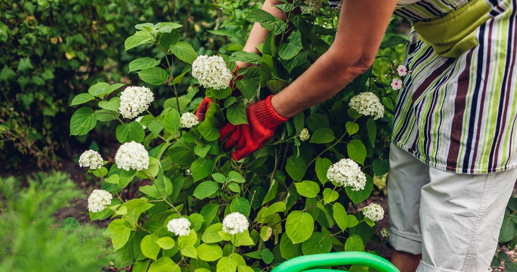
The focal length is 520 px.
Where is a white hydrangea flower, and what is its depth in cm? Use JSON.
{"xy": [347, 174], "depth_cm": 144.8}
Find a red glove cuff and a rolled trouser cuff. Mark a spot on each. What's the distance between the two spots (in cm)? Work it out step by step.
Red glove cuff: pixel (269, 117), depth ≈ 145.7 cm
Rolled trouser cuff: pixel (406, 241), depth ≈ 163.0 cm
Difference in the image plane ≈ 58.1 cm
Depth difference = 163.0 - 145.7 = 17.3 cm
Distance = √(difference in the image plane² + depth difference²) = √(58.1² + 17.3²) = 60.6 cm
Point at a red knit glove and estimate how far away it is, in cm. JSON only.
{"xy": [252, 129], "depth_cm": 150.9}
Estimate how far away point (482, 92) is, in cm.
128.9
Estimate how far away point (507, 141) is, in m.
1.322
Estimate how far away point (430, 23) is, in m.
1.372
